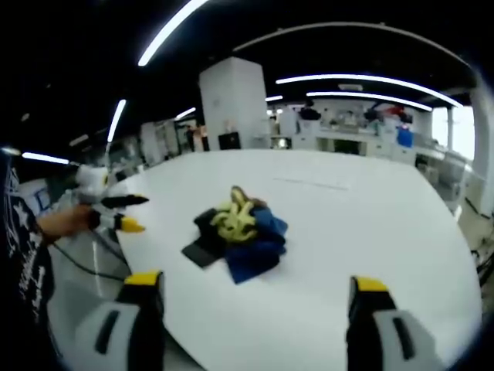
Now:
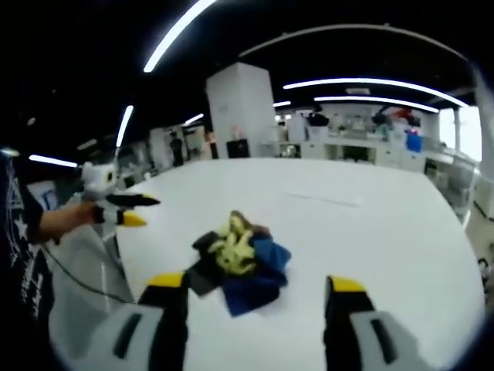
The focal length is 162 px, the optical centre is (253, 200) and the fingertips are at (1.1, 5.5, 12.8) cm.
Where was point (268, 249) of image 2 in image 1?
[268, 218]
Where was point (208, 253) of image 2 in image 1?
[209, 227]
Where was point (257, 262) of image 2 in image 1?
[258, 229]
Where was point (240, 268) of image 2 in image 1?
[242, 235]
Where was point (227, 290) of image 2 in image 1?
[230, 258]
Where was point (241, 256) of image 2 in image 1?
[243, 222]
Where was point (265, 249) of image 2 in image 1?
[264, 217]
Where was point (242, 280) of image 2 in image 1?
[244, 247]
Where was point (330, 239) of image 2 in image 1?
[324, 216]
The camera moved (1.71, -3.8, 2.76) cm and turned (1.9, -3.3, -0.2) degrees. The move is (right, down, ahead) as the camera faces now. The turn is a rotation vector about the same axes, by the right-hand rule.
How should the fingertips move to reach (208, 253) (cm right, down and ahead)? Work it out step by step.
In image 1: (209, 227)
Lens distortion: too large to triangulate
Estimated depth ≈ 29.8 cm
Right of the camera ≈ -9.0 cm
Down from the camera ≈ 10.5 cm
Offset = (right, down, depth) - fingertips = (-9.0, 10.5, 29.8) - (1.1, 5.5, 12.8) = (-10.1, 5.0, 17.0) cm
Would closing now pinch that exact spot? no
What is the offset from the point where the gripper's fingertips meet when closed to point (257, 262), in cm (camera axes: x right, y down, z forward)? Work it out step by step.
In image 1: (258, 229)
Lens distortion: too large to triangulate
Estimated depth ≈ 23.4 cm
Right of the camera ≈ 0.6 cm
Down from the camera ≈ 9.4 cm
Offset = (right, down, depth) - fingertips = (0.6, 9.4, 23.4) - (1.1, 5.5, 12.8) = (-0.5, 3.9, 10.6) cm
Would closing now pinch that exact spot? no
